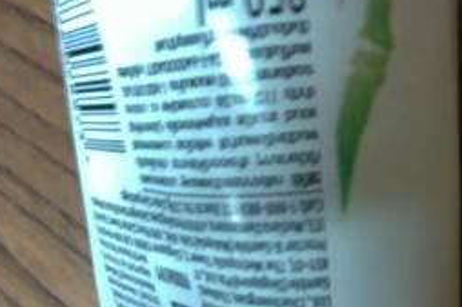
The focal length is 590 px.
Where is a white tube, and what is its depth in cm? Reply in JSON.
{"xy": [255, 13], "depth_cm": 5.2}
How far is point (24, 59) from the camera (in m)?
0.12
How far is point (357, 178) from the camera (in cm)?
5.5
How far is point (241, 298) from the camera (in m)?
0.06
